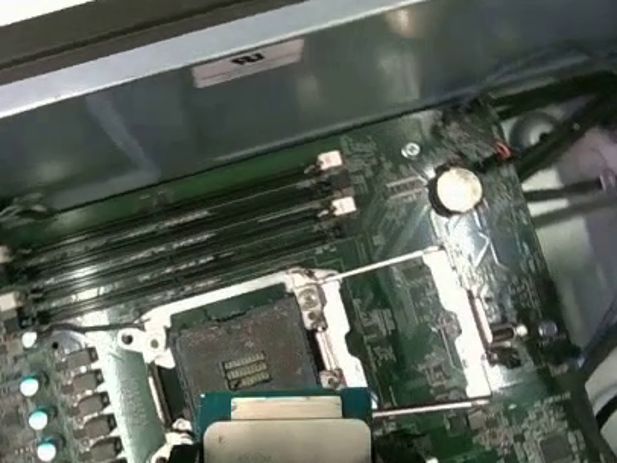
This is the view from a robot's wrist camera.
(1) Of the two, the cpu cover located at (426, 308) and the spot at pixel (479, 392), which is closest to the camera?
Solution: Between the cpu cover located at (426, 308) and the spot at pixel (479, 392), the lens is nearest to the spot at pixel (479, 392).
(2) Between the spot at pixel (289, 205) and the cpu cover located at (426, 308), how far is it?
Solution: The actual distance between the cpu cover located at (426, 308) and the spot at pixel (289, 205) is close to 7.7 cm.
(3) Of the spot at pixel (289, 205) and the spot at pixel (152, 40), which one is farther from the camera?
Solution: Between the spot at pixel (152, 40) and the spot at pixel (289, 205), the object deeper in the scene is the spot at pixel (289, 205).
